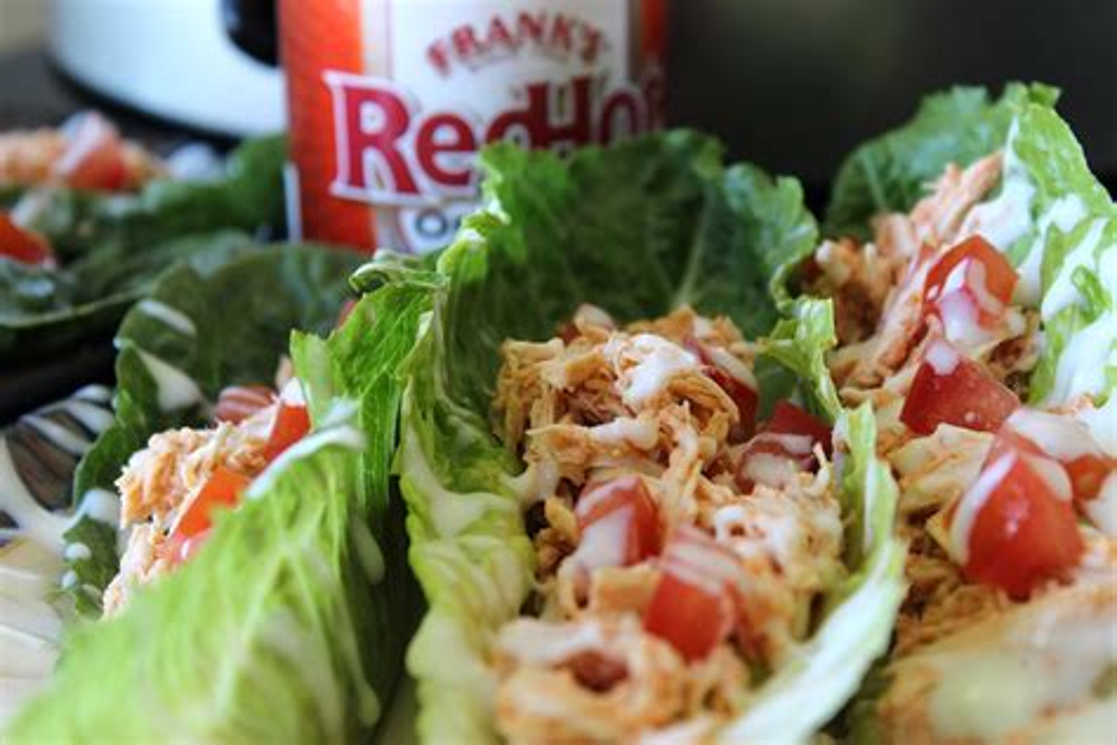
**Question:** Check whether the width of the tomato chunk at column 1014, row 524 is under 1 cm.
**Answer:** No

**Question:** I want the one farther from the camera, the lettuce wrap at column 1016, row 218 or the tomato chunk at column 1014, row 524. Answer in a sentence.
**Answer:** The lettuce wrap lies farther out.

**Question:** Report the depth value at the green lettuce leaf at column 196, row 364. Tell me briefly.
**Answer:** Estimated at 43.0 cm.

